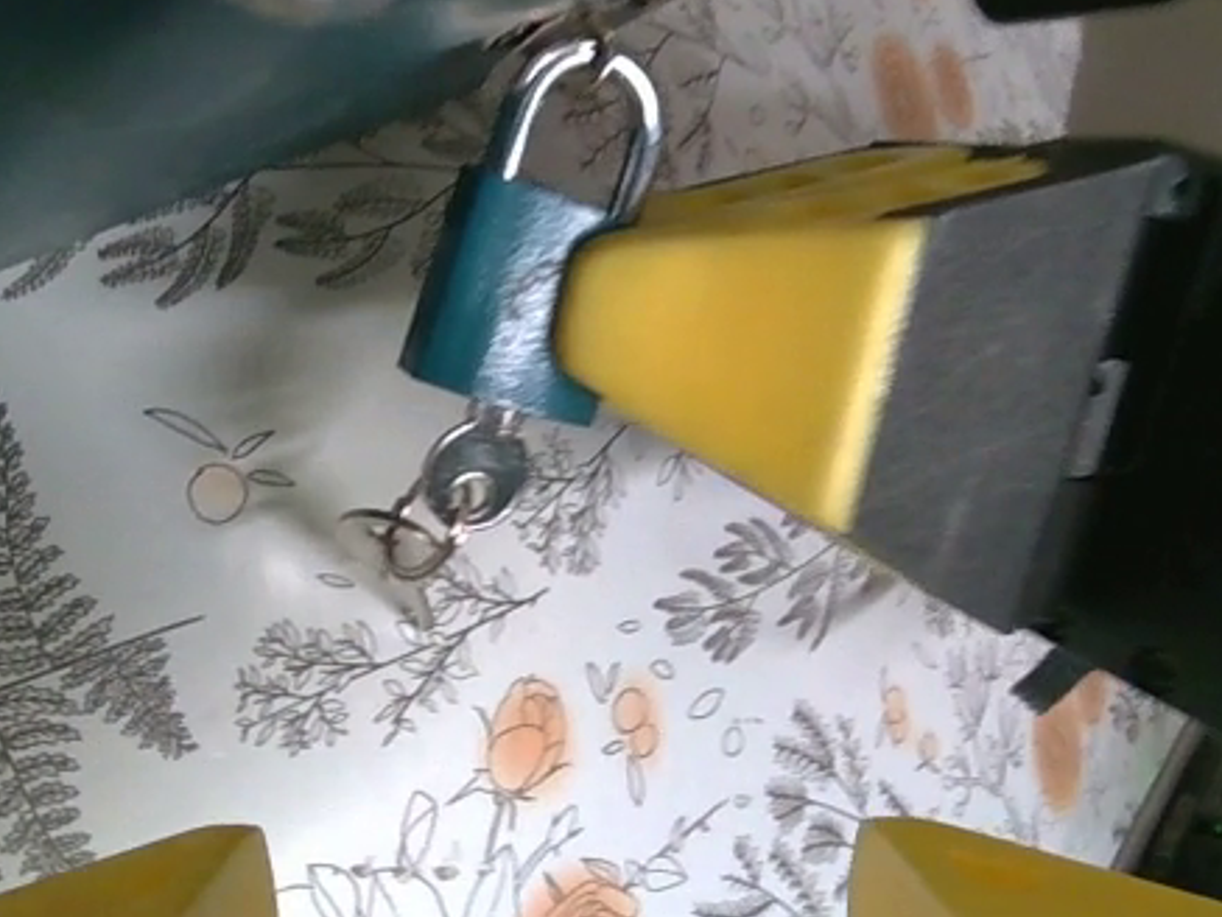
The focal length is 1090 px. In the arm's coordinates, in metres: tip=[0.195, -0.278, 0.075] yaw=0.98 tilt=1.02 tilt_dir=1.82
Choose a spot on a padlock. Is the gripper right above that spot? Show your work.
Padlock: at (493, 280)
Going straight down, the gripper lands at: (207, 834)
Gap right in the picture: about 0.004 m
Gap up in the picture: about 0.059 m
Picture right, in the arm's axes = (cos(yaw), sin(yaw)) = (cos(0.98), sin(0.98)) = (0.557, 0.830)
Picture up, in the arm's axes = (-sin(yaw), cos(yaw)) = (-0.830, 0.557)
Move = gap right * picture right + gap up * picture up = 0.004 * (0.557, 0.830) + 0.059 * (-0.830, 0.557) = (-0.047, 0.036) m
New position = tip + move = (0.195, -0.278) + (-0.047, 0.036) = (0.148, -0.242) m
Length of the move = sqrt((-0.047)^2 + 0.036^2) = 0.059 m
Lined up (within 0.02 m)? 0.059 >= 0.02, so no
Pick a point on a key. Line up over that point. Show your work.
Key: at (465, 471)
Going straight down, the gripper lands at: (207, 834)
Gap right in the picture: about 0.012 m
Gap up in the picture: about 0.042 m
Picture right, in the arm's axes = (cos(yaw), sin(yaw)) = (cos(0.98), sin(0.98)) = (0.557, 0.830)
Picture up, in the arm's axes = (-sin(yaw), cos(yaw)) = (-0.830, 0.557)
Move = gap right * picture right + gap up * picture up = 0.012 * (0.557, 0.830) + 0.042 * (-0.830, 0.557) = (-0.028, 0.033) m
New position = tip + move = (0.195, -0.278) + (-0.028, 0.033) = (0.167, -0.245) m
Length of the move = sqrt((-0.028)^2 + 0.033^2) = 0.043 m
Lined up before the move (within 0.02 m)? 0.043 >= 0.02, so no
